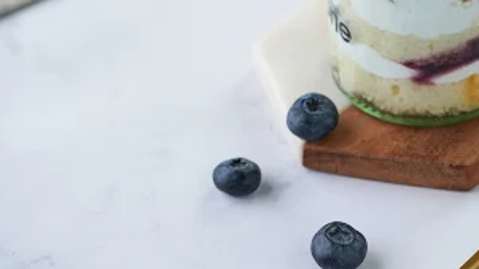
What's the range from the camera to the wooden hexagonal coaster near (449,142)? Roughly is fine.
It's roughly 51 centimetres from the lens.
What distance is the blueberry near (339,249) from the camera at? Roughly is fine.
It's 48 centimetres away.
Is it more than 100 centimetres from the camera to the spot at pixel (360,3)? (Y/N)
N
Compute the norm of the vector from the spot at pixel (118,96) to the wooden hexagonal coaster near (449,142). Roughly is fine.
Around 12 centimetres.
